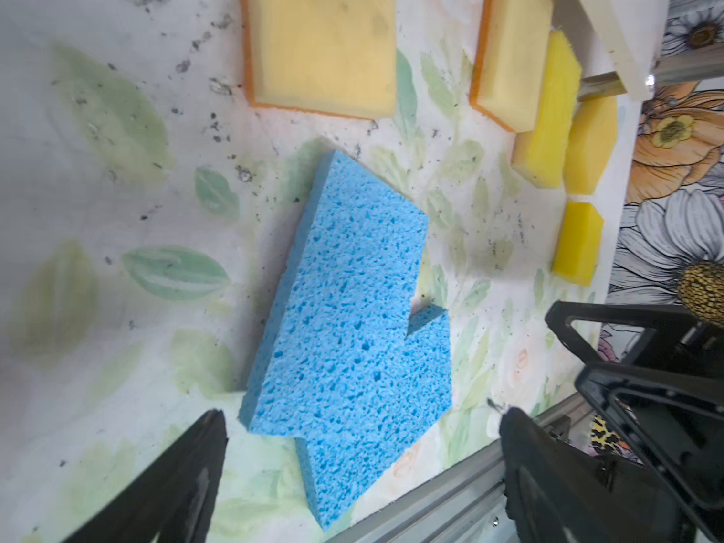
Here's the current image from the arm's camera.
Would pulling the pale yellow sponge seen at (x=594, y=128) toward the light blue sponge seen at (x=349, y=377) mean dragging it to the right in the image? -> No
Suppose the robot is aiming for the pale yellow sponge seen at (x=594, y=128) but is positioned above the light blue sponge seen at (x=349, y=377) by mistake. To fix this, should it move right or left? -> Right
